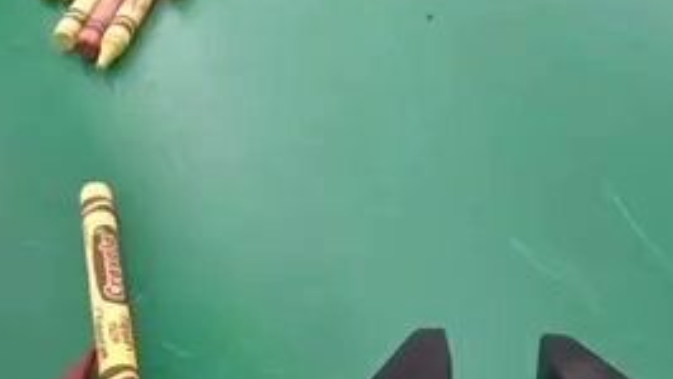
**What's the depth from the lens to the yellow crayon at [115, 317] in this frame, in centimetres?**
approximately 21.6 cm

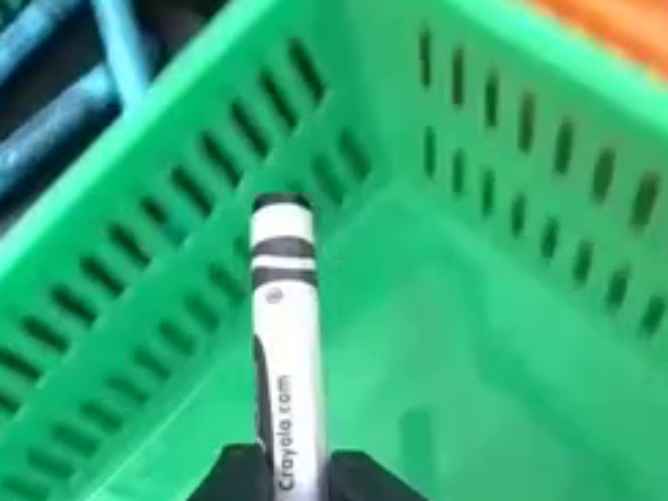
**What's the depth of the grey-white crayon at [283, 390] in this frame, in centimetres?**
approximately 10.4 cm

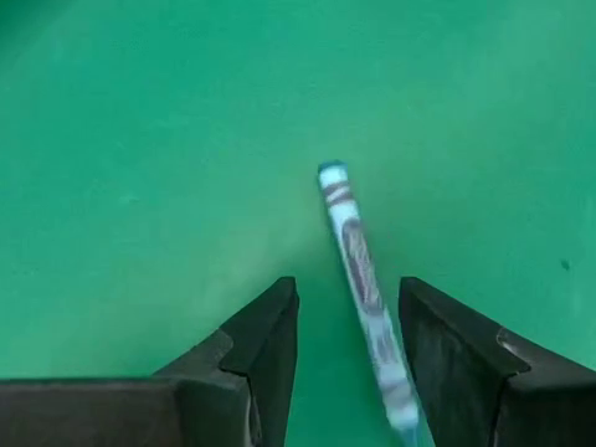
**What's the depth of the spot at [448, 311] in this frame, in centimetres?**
approximately 8.1 cm

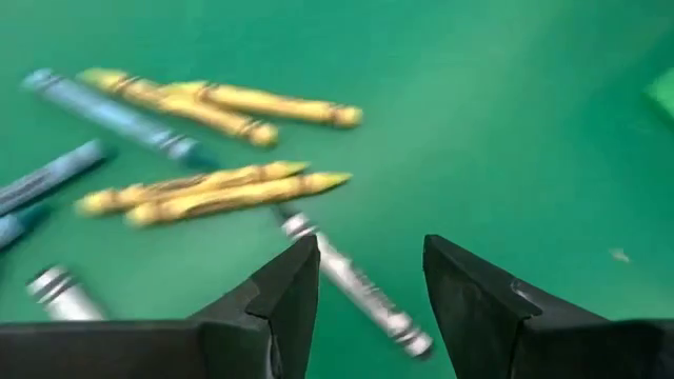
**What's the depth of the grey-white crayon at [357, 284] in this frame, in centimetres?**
approximately 15.3 cm

